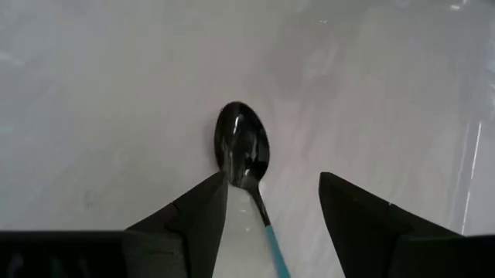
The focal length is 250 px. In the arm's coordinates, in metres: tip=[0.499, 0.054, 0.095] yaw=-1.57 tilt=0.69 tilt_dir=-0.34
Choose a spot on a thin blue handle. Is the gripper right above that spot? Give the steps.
Thin blue handle: pixel (279, 258)
Spot straight below the gripper: (232, 197)
Gap right in the picture ~ 0.038 m
Gap up in the picture ~ -0.045 m
Picture right, in the arm's axes = (cos(yaw), sin(yaw)) = (cos(-1.57), sin(-1.57)) = (0.001, -1.000)
Picture up, in the arm's axes = (-sin(yaw), cos(yaw)) = (1.000, 0.001)
Move = gap right * picture right + gap up * picture up = 0.038 * (0.001, -1.000) + (-0.045) * (1.000, 0.001) = (-0.045, -0.038) m
Goal = tip + move = (0.499, 0.054) + (-0.045, -0.038) = (0.454, 0.016) m
Distance to move = sqrt((-0.045)**2 + (-0.038)**2) = 0.059 m
Lined up (within 0.02 m)? 0.059 >= 0.02, so no
